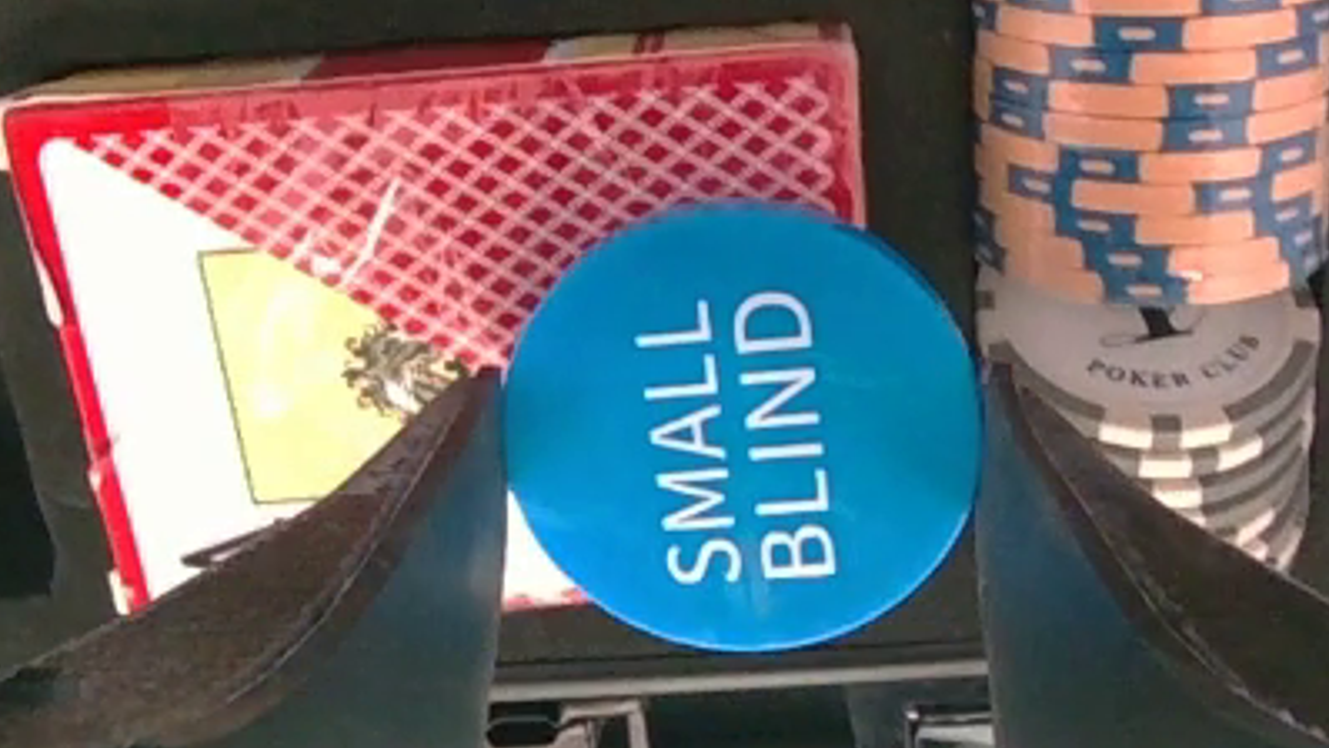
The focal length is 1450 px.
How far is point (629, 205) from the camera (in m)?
0.154
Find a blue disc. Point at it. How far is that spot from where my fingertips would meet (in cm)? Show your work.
Where the fingertips would meet: at (744, 415), depth ≈ 14.9 cm
Blue disc: at (742, 415), depth ≈ 14.6 cm
Forward = object depth - fingertip depth = 14.6 - 14.9 = -0.3 cm
Right of the fingertips ≈ 0.0 cm
Down from the fingertips ≈ 0.0 cm
Straight-line distance = sqrt(forward^2 + right^2 + down^2) = sqrt((-0.3)^2 + 0.0^2 + 0.0^2) = 0.3 cm
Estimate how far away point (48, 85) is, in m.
0.156
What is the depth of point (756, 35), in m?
0.152
